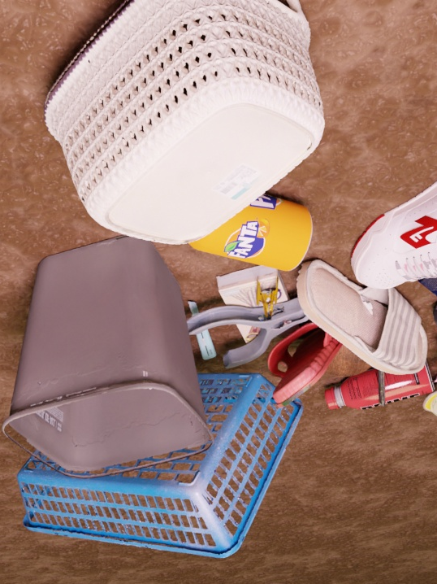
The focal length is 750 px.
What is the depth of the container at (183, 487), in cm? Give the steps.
Opposite edges: (21, 468), (277, 468)
Real span across the view ≈ 35.0 cm
Span in pixels = 277 - 21 = 256 px
Depth = focal length × real span / span in pixels = 750 × 35.0 / 256 = 102.5 cm
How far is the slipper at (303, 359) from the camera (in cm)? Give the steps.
Opposite edges: (272, 397), (339, 342)
Real span across the view ≈ 11.7 cm
Span in pixels = √((339 - 272)² + (397 - 342)²) = 87 px
Depth = focal length × real span / span in pixels = 750 × 11.7 / 87 = 100.9 cm
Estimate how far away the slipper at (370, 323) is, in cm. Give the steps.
Opposite edges: (302, 266), (427, 360)
Real span across the view ≈ 21.3 cm
Span in pixels = √((427 - 302)² + (360 - 266)²) = 156 px
Depth = focal length × real span / span in pixels = 750 × 21.3 / 156 = 102.4 cm
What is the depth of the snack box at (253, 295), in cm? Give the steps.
Opposite edges: (219, 275), (253, 339)
Real span across the view ≈ 9.8 cm
Span in pixels = √((253 - 219)² + (339 - 275)²) = 72 px
Depth = focal length × real span / span in pixels = 750 × 9.8 / 72 = 102.1 cm
